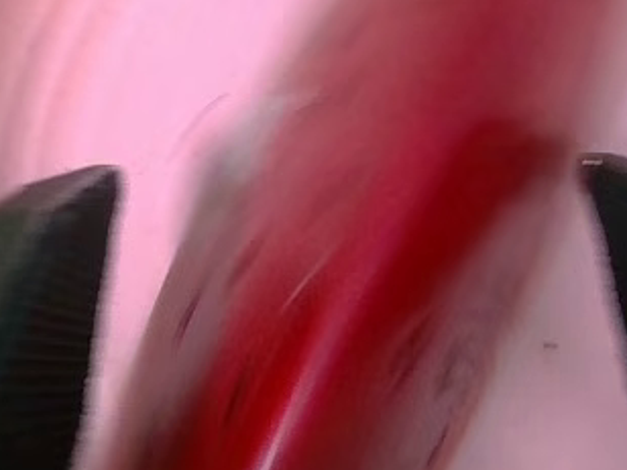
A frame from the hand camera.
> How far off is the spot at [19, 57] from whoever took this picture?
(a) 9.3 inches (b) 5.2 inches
b
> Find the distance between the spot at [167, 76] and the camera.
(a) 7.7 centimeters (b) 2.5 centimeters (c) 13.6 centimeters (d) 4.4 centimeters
c
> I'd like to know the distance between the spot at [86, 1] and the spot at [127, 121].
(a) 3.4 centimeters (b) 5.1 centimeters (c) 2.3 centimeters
c
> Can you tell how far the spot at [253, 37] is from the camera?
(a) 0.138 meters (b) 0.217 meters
a
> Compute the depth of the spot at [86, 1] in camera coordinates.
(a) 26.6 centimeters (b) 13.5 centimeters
b
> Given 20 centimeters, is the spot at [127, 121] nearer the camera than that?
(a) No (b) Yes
b
